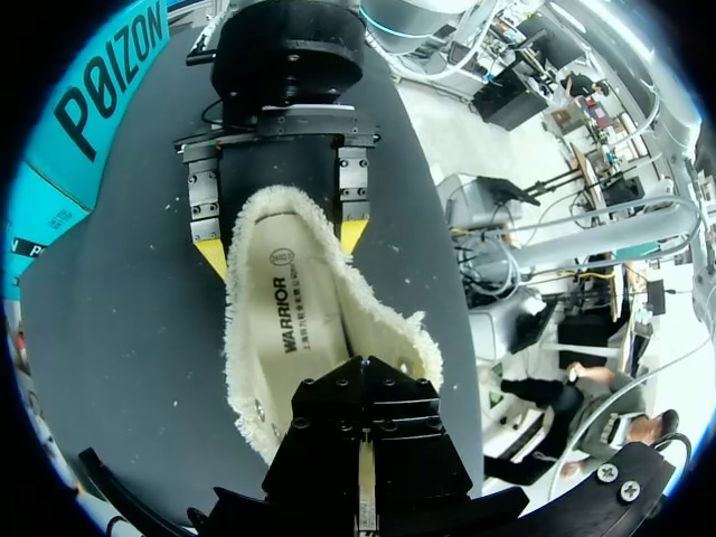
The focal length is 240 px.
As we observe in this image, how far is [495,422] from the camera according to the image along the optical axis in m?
1.188

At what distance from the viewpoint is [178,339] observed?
5.43 inches

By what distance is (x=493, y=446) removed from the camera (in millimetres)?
1172

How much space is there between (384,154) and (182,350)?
0.265 metres

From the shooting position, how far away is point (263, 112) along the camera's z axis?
0.103 meters

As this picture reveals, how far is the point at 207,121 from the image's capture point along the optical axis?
161mm

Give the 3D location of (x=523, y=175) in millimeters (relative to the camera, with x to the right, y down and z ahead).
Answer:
(1479, -939, 1710)

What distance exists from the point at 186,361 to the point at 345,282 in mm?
144

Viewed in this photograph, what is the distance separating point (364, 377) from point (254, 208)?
0.119 meters

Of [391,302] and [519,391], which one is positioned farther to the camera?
[519,391]

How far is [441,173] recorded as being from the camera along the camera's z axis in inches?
49.58

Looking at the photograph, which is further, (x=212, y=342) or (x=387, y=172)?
(x=387, y=172)

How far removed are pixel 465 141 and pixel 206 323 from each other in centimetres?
185.6

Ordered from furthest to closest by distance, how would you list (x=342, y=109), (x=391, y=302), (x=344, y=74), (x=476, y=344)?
1. (x=476, y=344)
2. (x=391, y=302)
3. (x=342, y=109)
4. (x=344, y=74)

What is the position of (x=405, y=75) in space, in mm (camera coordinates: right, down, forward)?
(286, -1415, 1212)

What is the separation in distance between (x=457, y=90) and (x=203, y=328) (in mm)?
2110

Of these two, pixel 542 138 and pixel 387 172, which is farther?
pixel 542 138

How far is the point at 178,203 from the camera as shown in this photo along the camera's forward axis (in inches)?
5.83

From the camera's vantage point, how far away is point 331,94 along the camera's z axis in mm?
104

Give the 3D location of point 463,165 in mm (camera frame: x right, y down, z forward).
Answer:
(659, -737, 1363)

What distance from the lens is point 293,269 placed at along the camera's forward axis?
152 mm

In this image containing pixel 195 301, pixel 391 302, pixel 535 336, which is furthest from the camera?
pixel 535 336

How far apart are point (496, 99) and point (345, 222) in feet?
6.765
